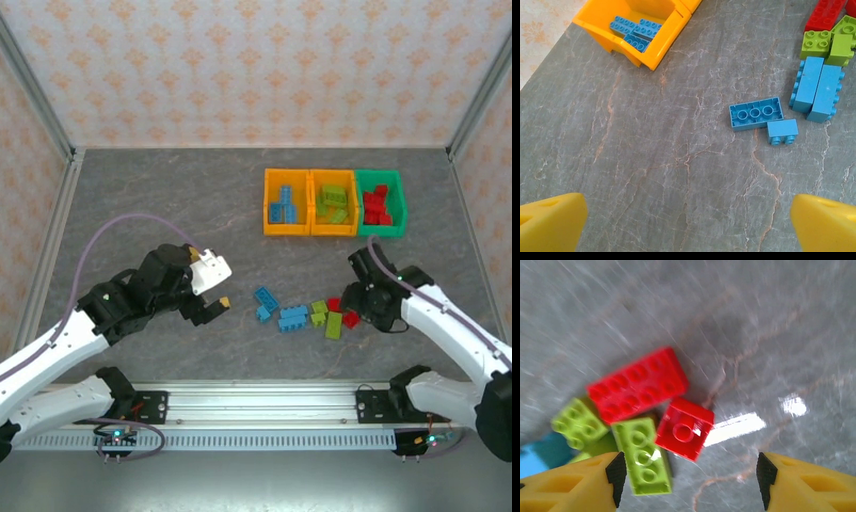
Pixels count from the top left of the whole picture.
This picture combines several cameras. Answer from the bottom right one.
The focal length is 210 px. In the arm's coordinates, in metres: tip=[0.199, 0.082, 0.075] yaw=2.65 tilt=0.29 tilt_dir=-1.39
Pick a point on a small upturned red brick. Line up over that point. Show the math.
Small upturned red brick: at (684, 429)
Going straight down, the gripper lands at: (702, 424)
Offset right in the picture ≈ -0.013 m
Offset up in the picture ≈ -0.006 m
Picture right, in the arm's axes = (cos(yaw), sin(yaw)) = (cos(2.65), sin(2.65)) = (-0.882, 0.472)
Picture up, in the arm's axes = (-sin(yaw), cos(yaw)) = (-0.472, -0.882)
Move = offset right × picture right + offset up × picture up = -0.013 × (-0.882, 0.472) + (-0.006) × (-0.472, -0.882) = (0.014, -0.001) m
Goal = tip + move = (0.199, 0.082) + (0.014, -0.001) = (0.213, 0.081) m
Distance to move = √(0.014² + (-0.001)²) = 0.014 m
Already lined up (within 0.02 m)? 0.014 < 0.02, so yes
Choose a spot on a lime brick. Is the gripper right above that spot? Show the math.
Lime brick: at (642, 456)
Going straight down, the gripper lands at: (702, 424)
Offset right in the picture ≈ -0.047 m
Offset up in the picture ≈ -0.034 m
Picture right, in the arm's axes = (cos(yaw), sin(yaw)) = (cos(2.65), sin(2.65)) = (-0.882, 0.472)
Picture up, in the arm's axes = (-sin(yaw), cos(yaw)) = (-0.472, -0.882)
Move = offset right × picture right + offset up × picture up = -0.047 × (-0.882, 0.472) + (-0.034) × (-0.472, -0.882) = (0.058, 0.008) m
Goal = tip + move = (0.199, 0.082) + (0.058, 0.008) = (0.257, 0.090) m
Distance to move = √(0.058² + 0.008²) = 0.059 m
Lined up (within 0.02 m)? 0.059 ≥ 0.02, so no
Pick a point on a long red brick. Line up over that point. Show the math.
Long red brick: at (637, 386)
Going straight down, the gripper lands at: (702, 424)
Offset right in the picture ≈ -0.044 m
Offset up in the picture ≈ 0.023 m
Picture right, in the arm's axes = (cos(yaw), sin(yaw)) = (cos(2.65), sin(2.65)) = (-0.882, 0.472)
Picture up, in the arm's axes = (-sin(yaw), cos(yaw)) = (-0.472, -0.882)
Move = offset right × picture right + offset up × picture up = -0.044 × (-0.882, 0.472) + 0.023 × (-0.472, -0.882) = (0.028, -0.041) m
Goal = tip + move = (0.199, 0.082) + (0.028, -0.041) = (0.227, 0.041) m
Distance to move = √(0.028² + (-0.041)²) = 0.050 m
Already lined up (within 0.02 m)? 0.050 ≥ 0.02, so no
